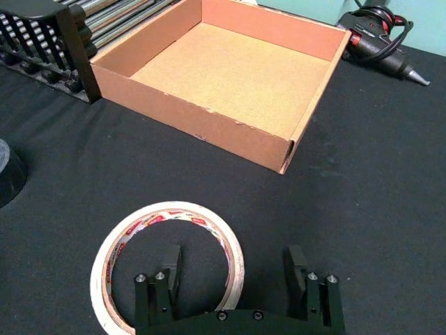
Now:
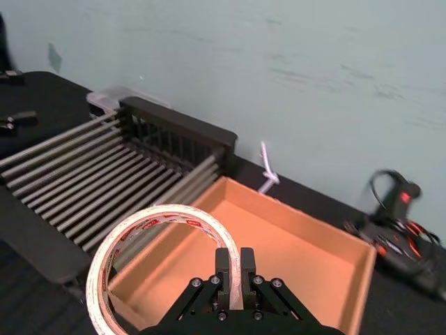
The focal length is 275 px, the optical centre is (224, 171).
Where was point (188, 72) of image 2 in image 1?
out of view
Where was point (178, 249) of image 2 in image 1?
[158, 56]
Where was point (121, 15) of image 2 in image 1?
out of view
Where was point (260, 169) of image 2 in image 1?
out of view
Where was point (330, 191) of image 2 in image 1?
[309, 12]
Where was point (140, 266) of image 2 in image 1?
[120, 53]
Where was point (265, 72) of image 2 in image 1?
out of view
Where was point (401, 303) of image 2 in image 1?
[372, 84]
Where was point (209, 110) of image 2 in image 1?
out of view
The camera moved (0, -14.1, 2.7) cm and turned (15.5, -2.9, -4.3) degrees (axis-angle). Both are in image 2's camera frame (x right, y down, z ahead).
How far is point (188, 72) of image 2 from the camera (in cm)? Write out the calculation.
Match in image 1: out of view, so can't triangulate
Depth ≈ 47.1 cm
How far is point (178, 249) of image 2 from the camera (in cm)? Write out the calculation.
Match in image 1: (158, 56)
Lens distortion: small
With the camera's turn undone = (158, 56) rotated by (-15.5, 2.9, 4.3) degrees = (182, 133)
Shift in y = 133 - 249 = -116 px
Pixels from centre = 133 - 171 = -38 px
Depth = (focal length × move down - pixels from centre × move ahead) / shift = (275 × (-14.1) - (-38) × 2.7) / (-116) = (-3877.5 - (-102.6)) / (-116) = -3774.9 / (-116) = 32.5 cm
